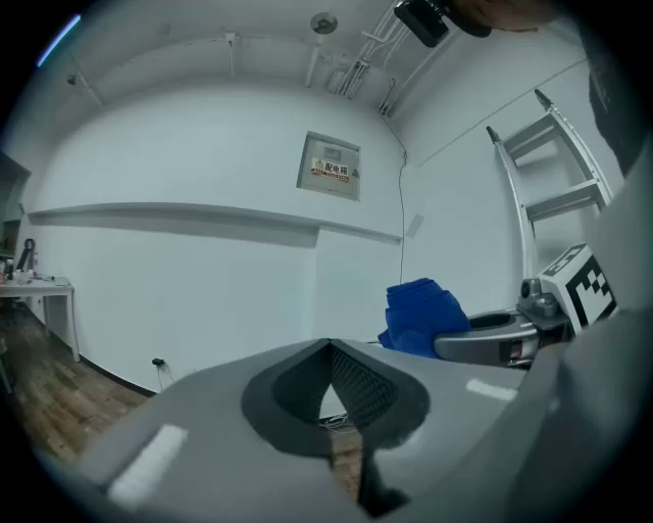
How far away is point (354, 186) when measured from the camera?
107.4 centimetres

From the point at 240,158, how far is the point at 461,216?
1453 mm

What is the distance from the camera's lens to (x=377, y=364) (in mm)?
70

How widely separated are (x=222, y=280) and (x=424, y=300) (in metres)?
1.04

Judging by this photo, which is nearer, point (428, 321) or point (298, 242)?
point (428, 321)

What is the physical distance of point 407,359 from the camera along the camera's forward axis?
0.07m

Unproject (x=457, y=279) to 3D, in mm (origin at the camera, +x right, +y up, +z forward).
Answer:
(781, -106, 770)

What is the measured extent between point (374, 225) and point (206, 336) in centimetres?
135.2

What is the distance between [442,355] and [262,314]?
3.215 feet

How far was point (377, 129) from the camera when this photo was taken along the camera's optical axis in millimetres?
1230

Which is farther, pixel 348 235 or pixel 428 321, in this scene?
pixel 348 235

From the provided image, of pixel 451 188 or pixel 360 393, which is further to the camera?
pixel 451 188

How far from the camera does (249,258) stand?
923 millimetres

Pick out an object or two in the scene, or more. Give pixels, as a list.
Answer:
- ladder (556, 174)

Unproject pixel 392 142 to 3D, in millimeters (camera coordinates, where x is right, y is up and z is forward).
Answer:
(651, 1220, 1275)

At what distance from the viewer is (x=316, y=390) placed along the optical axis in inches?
3.34

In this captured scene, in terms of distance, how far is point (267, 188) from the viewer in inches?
33.24

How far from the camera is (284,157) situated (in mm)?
898
